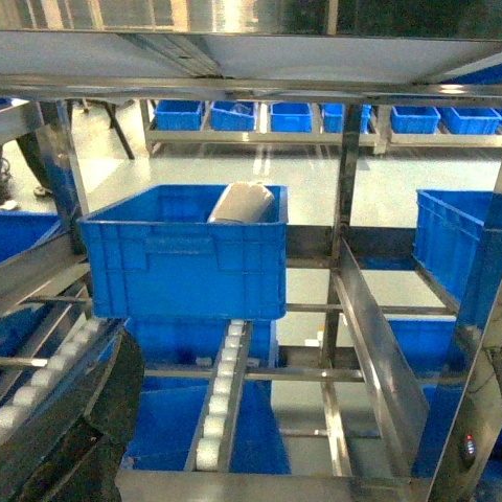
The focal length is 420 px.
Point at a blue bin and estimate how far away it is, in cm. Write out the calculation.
Position in the image: (162, 261)
Endpoints: (88, 252), (284, 252)
Apparent size = 284 - 88 = 196 px
Real size ≈ 30.3 cm
Depth = focal length · real size / apparent size = 420 · 30.3 / 196 = 64.9 cm
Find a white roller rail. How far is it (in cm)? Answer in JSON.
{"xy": [14, 413], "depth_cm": 47.8}
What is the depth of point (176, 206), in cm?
101.8
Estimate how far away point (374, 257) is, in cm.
105.5
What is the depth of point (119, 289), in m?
0.67
